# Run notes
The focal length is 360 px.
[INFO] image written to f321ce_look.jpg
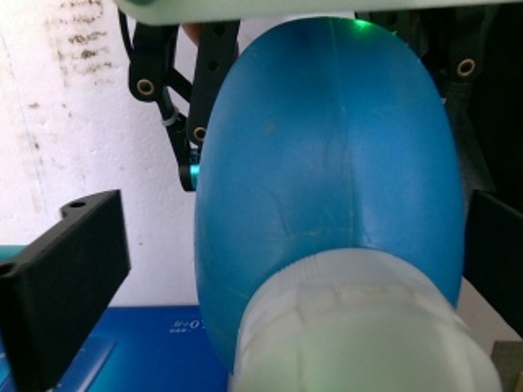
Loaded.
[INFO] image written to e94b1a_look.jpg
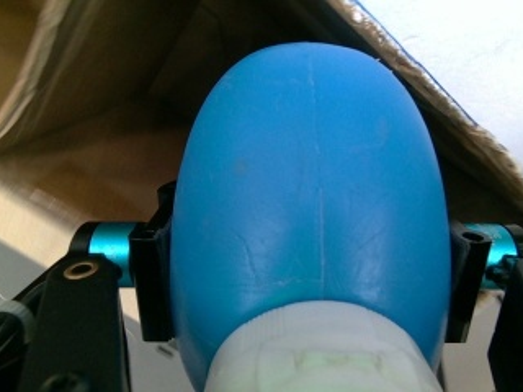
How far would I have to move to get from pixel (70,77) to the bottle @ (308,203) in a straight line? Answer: about 0.088 m
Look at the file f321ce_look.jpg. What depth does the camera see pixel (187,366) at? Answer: about 0.257 m
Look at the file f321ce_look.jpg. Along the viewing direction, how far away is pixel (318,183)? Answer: about 0.080 m
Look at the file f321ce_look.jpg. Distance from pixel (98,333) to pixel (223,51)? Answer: about 0.268 m
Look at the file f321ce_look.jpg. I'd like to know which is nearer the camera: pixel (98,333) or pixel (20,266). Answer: pixel (20,266)
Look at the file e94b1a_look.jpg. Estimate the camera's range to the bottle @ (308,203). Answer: about 0.068 m
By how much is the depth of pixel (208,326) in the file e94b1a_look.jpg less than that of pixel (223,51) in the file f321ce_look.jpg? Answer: 0.050 m
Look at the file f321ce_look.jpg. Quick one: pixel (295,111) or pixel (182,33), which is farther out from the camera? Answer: pixel (182,33)
